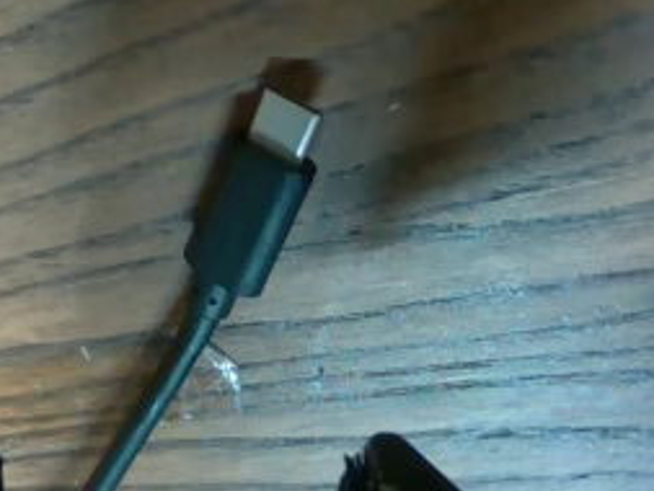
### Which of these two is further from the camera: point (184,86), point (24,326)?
point (24,326)

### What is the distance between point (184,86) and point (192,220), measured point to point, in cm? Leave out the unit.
2.0

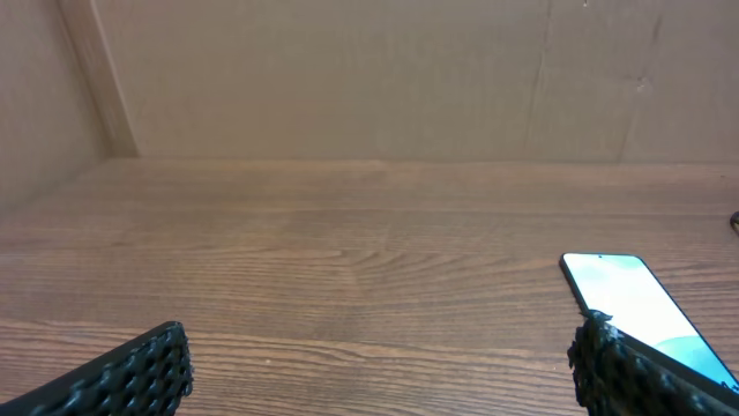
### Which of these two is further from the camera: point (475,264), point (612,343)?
point (475,264)

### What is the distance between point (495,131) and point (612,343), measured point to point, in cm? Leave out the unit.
53.4

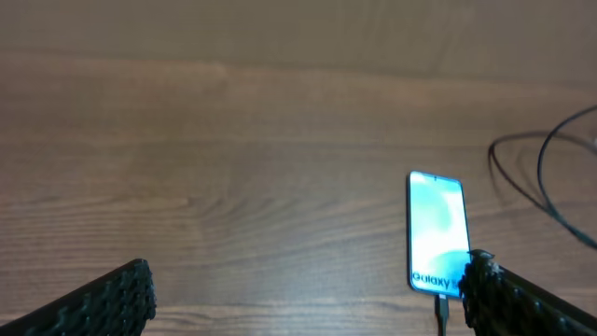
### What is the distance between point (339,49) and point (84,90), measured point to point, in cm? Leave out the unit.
39.2

